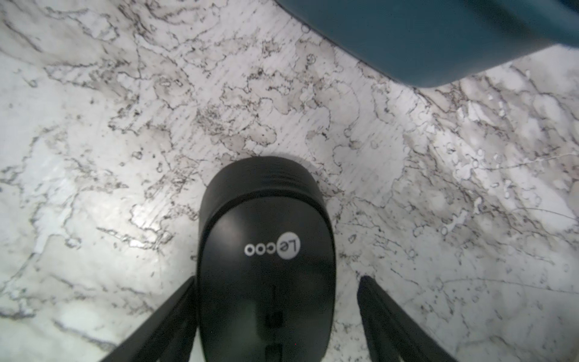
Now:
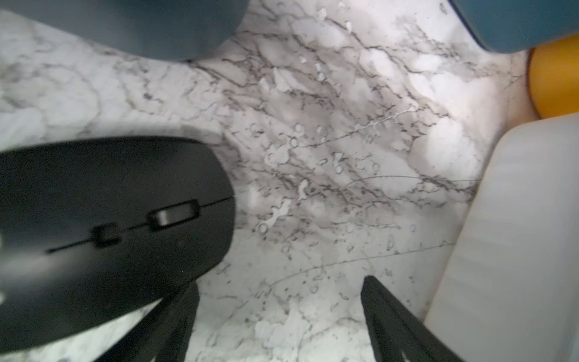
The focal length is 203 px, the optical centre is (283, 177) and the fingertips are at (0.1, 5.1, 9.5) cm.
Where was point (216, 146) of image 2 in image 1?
[422, 155]
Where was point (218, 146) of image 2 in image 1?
[423, 156]
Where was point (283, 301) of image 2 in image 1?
[450, 301]
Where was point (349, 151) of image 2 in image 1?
[517, 180]
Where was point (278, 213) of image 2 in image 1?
[456, 220]
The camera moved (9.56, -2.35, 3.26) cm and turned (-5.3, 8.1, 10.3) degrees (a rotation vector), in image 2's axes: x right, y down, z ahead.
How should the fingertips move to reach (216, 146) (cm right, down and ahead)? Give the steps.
Match in image 1: (422, 155)
Lens distortion: small
With the camera's turn undone = (422, 155) rotated by (5.3, -8.1, -10.3) degrees = (378, 118)
Disparity in x = 378 - 216 = 162 px
Pixels from centre = 378 - 283 = 95 px
Depth = (focal length × move right - pixels from centre × move ahead) / disparity = (203 × 9.56 - 95 × 3.26) / 162 = (1940.68 - 309.7) / 162 = 1630.98 / 162 = 10.1 cm
Right of the camera = (x - centre x) × depth / focal length = (216 - 283) × 10.1 / 203 = -3.3 cm
Down from the camera = (y - centre y) × depth / focal length = (146 - 177) × 10.1 / 203 = -1.5 cm
From the fingertips = (right, down, depth) - fingertips = (-3.3, -1.5, 10.1) - (0.1, 5.1, 9.5) = (-3.4, -6.6, 0.6) cm
Between the fingers? no
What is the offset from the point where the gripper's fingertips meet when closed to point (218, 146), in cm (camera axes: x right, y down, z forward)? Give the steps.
Match in image 1: (423, 156)
Lens distortion: small
With the camera's turn undone = (423, 156) rotated by (5.3, -8.1, -10.3) degrees = (379, 118)
Disparity in x = 379 - 218 = 161 px
Pixels from centre = 379 - 283 = 96 px
Depth = (focal length × move right - pixels from centre × move ahead) / disparity = (203 × 9.56 - 96 × 3.26) / 161 = (1940.68 - 312.96) / 161 = 1627.72 / 161 = 10.1 cm
Right of the camera = (x - centre x) × depth / focal length = (218 - 283) × 10.1 / 203 = -3.2 cm
Down from the camera = (y - centre y) × depth / focal length = (146 - 177) × 10.1 / 203 = -1.5 cm
From the fingertips = (right, down, depth) - fingertips = (-3.2, -1.5, 10.1) - (0.1, 5.1, 9.5) = (-3.3, -6.6, 0.6) cm
Between the fingers? no
